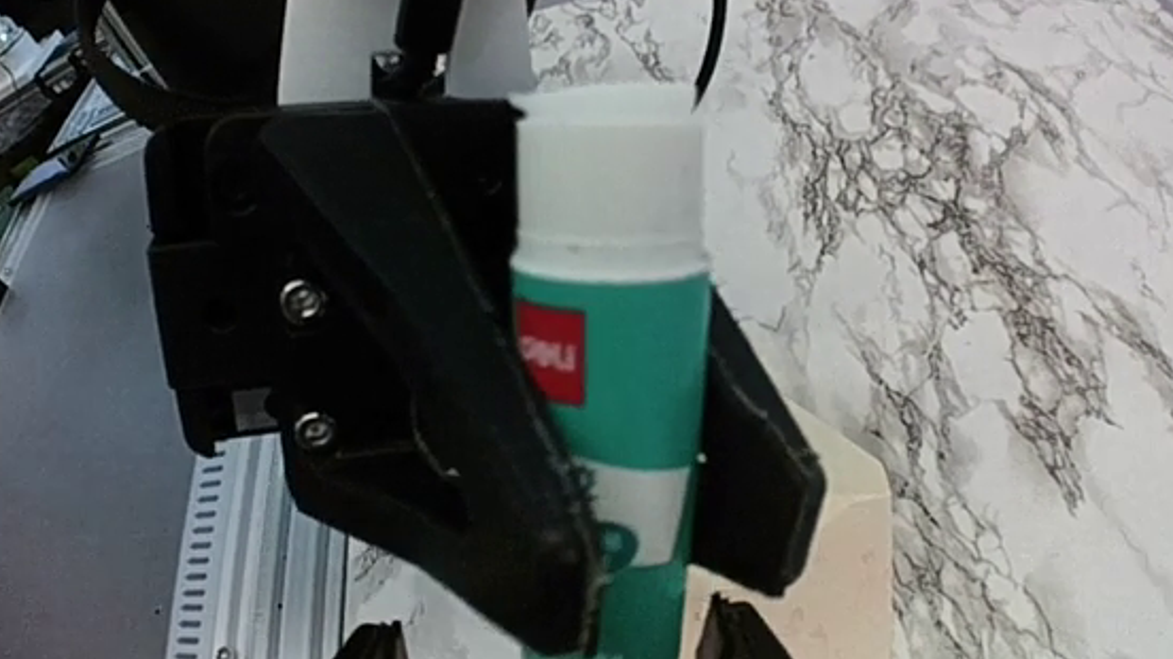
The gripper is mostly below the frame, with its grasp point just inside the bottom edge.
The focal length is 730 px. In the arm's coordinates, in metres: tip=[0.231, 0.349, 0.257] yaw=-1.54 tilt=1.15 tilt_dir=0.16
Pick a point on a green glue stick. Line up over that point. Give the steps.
Green glue stick: at (610, 262)
Where the gripper would land: (536, 656)
Gap right in the picture: about 0.022 m
Gap up in the picture: about 0.023 m
Picture right, in the arm's axes = (cos(yaw), sin(yaw)) = (cos(-1.54), sin(-1.54)) = (0.031, -1.000)
Picture up, in the arm's axes = (-sin(yaw), cos(yaw)) = (1.000, 0.031)
Move = gap right * picture right + gap up * picture up = 0.022 * (0.031, -1.000) + 0.023 * (1.000, 0.031) = (0.024, -0.021) m
Goal = tip + move = (0.231, 0.349) + (0.024, -0.021) = (0.255, 0.328) m
Distance to move = sqrt(0.024^2 + (-0.021)^2) = 0.032 m
Already lined up (within 0.02 m)? 0.032 >= 0.02, so no
